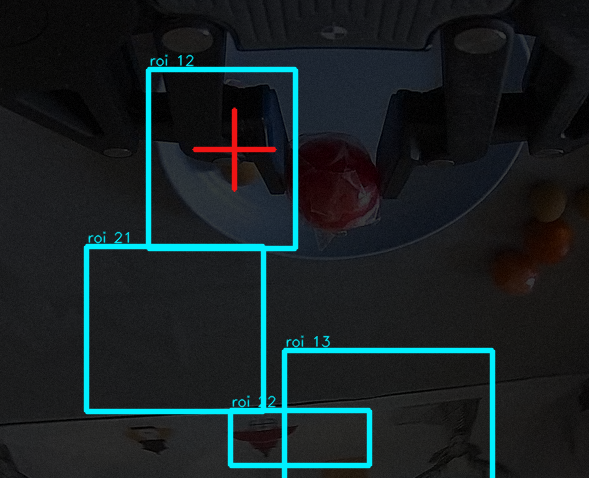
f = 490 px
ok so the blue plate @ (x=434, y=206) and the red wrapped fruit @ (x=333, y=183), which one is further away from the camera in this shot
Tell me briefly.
The blue plate.
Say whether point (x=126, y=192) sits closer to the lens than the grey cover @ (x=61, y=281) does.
yep
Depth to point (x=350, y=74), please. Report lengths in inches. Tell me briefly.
10 in from the camera.
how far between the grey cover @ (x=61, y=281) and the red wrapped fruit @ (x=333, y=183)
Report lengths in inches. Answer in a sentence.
My estimate is 11 in.
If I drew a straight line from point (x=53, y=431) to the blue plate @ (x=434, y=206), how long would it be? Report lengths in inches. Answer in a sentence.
I'd say 19 in.
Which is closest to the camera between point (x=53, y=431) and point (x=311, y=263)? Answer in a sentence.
It's point (x=311, y=263).
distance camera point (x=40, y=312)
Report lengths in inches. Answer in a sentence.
Point (x=40, y=312) sits about 14 in away.
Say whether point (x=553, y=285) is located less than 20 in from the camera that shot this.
yep
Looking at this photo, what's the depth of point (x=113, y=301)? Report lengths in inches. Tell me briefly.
Around 14 in.
